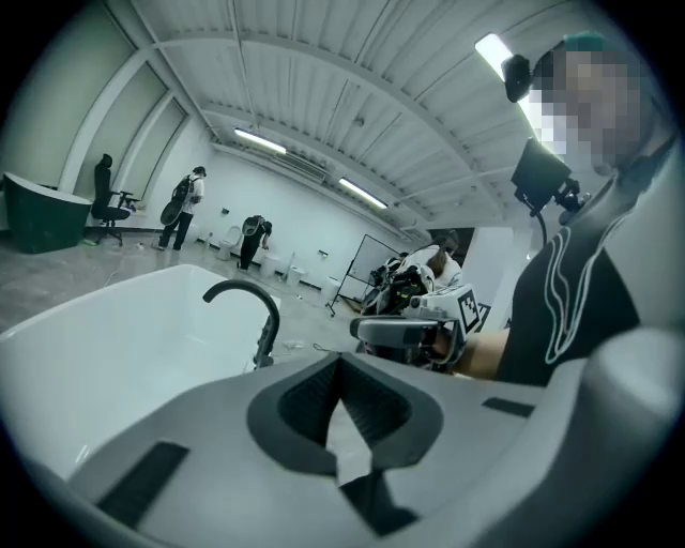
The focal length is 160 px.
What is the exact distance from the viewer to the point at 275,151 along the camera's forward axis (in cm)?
277.3

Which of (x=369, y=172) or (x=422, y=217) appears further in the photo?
(x=422, y=217)

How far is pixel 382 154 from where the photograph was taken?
6.712ft

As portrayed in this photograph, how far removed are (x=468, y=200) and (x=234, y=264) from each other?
4.416 metres

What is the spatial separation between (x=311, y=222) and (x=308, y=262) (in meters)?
1.008

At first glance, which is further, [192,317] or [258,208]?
[258,208]

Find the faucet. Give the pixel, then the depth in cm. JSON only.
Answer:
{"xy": [275, 316], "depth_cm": 34.8}

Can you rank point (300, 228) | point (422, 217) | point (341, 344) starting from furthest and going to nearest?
point (300, 228) → point (422, 217) → point (341, 344)

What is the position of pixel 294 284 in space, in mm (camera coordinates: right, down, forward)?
(-992, 229, 3448)

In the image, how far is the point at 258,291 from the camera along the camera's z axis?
12.87 inches

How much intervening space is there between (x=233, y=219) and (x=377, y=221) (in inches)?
137.75

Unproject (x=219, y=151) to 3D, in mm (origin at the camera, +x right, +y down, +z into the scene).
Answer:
(-2925, -2983, 2812)

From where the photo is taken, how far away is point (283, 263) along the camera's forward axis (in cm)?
380.0

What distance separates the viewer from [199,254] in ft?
8.282

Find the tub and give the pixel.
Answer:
(150, 359)

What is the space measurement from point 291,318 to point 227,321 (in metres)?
1.174

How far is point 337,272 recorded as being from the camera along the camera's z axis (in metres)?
4.220

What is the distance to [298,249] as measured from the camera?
384.1 centimetres

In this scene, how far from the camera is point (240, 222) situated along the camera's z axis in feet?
10.997
